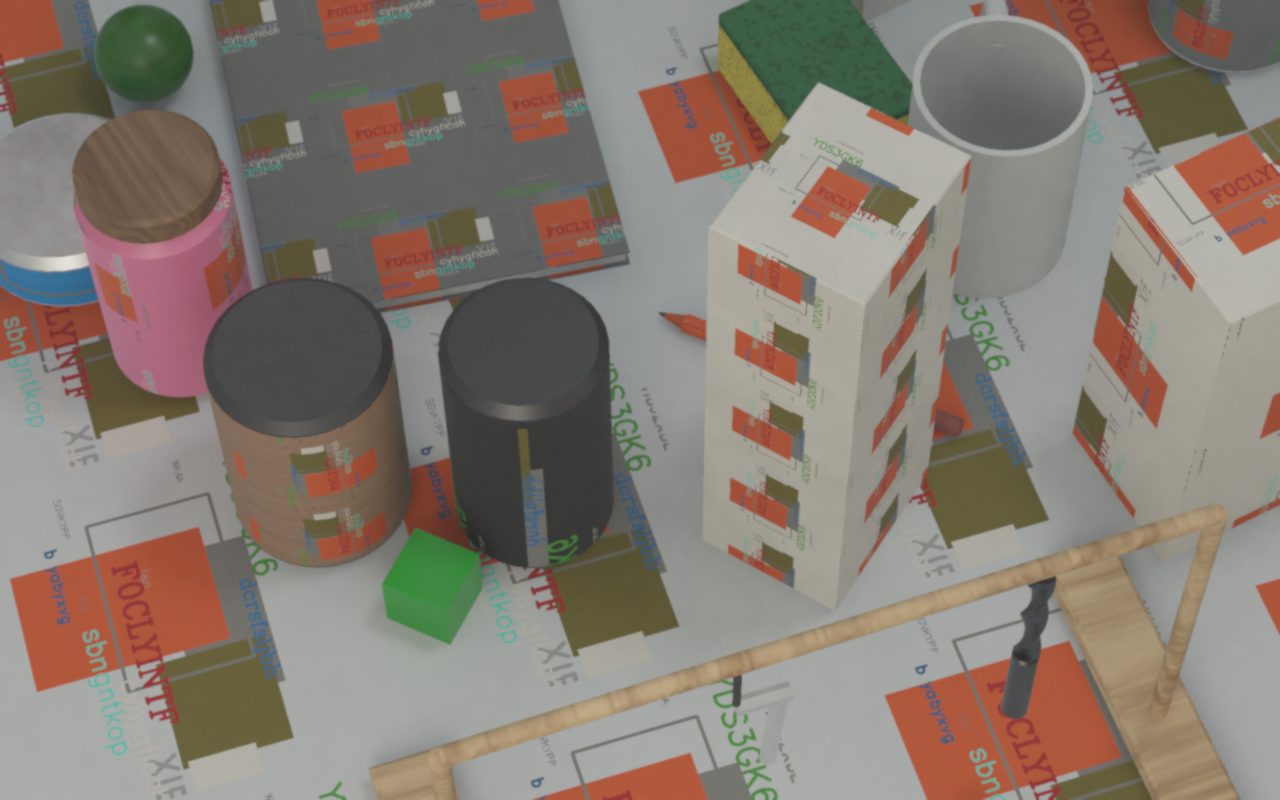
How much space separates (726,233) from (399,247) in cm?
29.2

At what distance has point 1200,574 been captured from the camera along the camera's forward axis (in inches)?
43.23

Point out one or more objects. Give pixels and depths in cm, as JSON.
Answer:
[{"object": "can", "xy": [309, 420], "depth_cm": 115.8}, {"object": "box", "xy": [827, 340], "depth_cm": 108.1}]

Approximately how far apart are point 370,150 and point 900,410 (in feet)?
1.011

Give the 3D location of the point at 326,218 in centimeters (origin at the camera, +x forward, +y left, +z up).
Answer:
(133.3, 13.8, 8.0)

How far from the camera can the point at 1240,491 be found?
1.228m

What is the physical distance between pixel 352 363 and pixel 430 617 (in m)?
0.114

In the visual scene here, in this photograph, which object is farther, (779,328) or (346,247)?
(346,247)

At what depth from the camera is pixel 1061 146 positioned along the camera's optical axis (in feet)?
4.067

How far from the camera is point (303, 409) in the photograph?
1.161m

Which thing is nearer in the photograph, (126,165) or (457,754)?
(457,754)

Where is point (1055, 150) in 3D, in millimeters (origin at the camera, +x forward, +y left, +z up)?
(1239, -170, 102)

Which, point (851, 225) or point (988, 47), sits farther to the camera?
point (988, 47)

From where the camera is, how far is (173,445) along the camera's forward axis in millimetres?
1282

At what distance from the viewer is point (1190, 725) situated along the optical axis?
1194mm

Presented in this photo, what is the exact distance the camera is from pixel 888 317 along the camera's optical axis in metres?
1.086

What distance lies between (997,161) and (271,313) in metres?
0.301

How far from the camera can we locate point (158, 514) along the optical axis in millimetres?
1264
